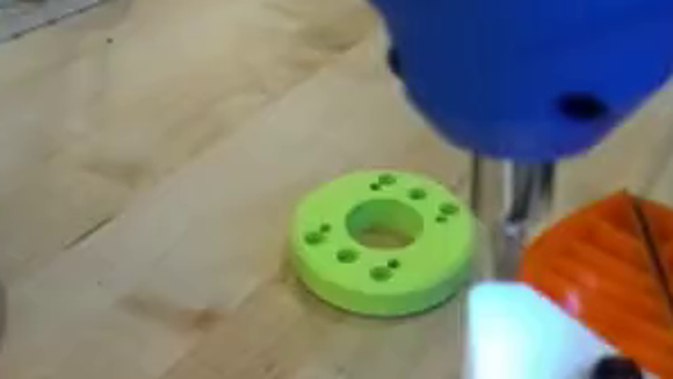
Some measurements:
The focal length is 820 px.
* **closer to camera (the spot at pixel (295, 69) vs the spot at pixel (69, 343)):** the spot at pixel (69, 343)
* **3D distance between the spot at pixel (295, 69) and the spot at pixel (660, 200):** 25 cm
* **shallower of the spot at pixel (239, 198) and the spot at pixel (137, 64):** the spot at pixel (239, 198)
* **the spot at pixel (157, 164) z-depth:** 47 cm
